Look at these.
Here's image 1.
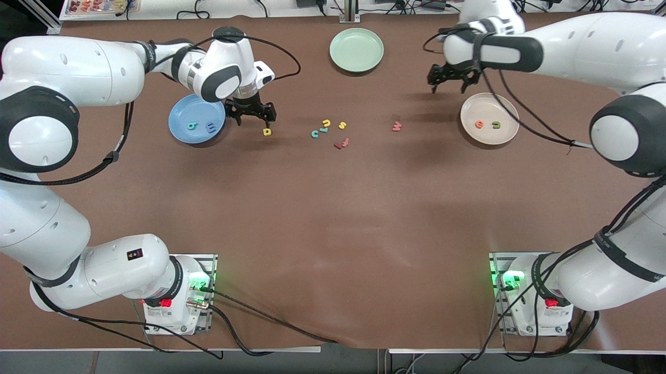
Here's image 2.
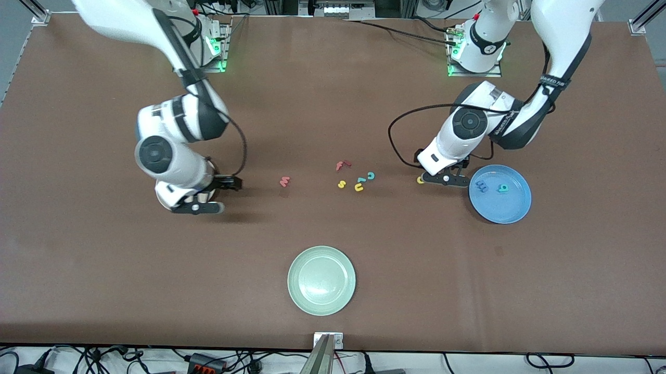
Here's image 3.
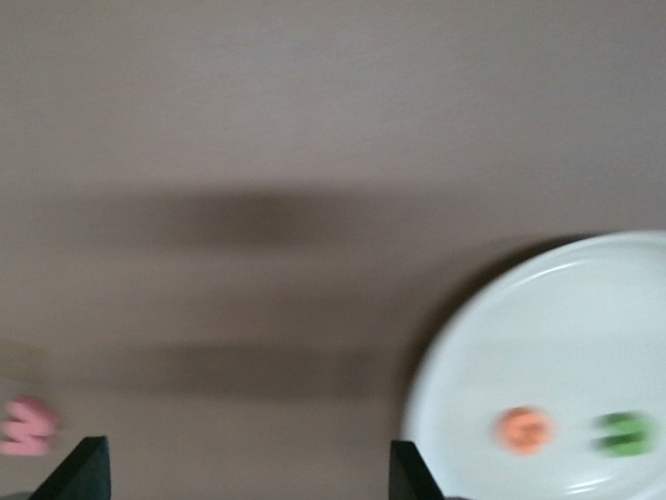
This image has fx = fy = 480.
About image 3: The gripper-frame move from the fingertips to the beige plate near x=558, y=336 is 6.2 in right, 0.7 in up and 3.6 in forward.
